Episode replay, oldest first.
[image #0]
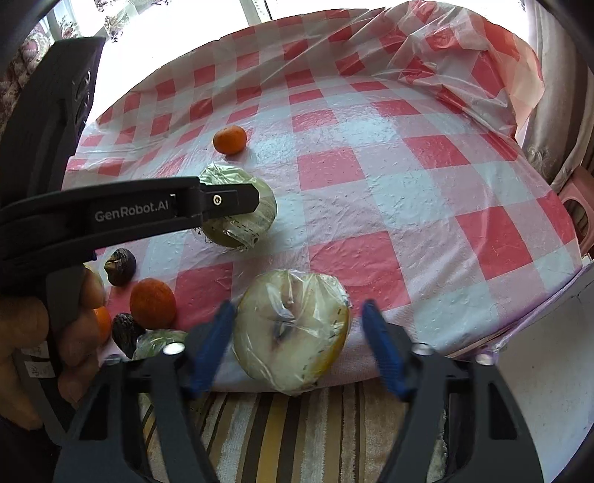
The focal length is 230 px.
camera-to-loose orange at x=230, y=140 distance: 24.0 cm.
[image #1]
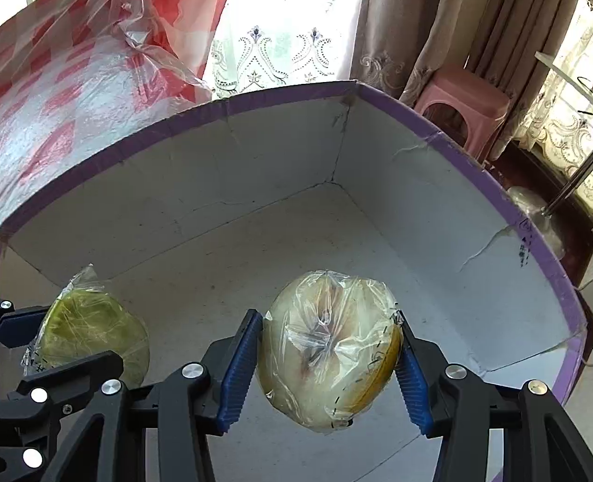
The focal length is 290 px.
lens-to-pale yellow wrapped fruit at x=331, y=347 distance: 9.1 cm.
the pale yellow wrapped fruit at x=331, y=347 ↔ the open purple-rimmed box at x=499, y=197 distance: 14.2 cm.
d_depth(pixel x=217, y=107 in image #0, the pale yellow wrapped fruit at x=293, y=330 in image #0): 32.2 cm.
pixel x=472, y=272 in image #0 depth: 11.6 cm.
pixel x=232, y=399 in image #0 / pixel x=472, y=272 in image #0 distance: 17.4 cm.
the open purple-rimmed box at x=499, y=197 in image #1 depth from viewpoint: 14.6 cm.
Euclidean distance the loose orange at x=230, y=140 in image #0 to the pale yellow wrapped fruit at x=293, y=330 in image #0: 23.1 cm.
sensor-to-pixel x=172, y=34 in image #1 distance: 26.2 cm.
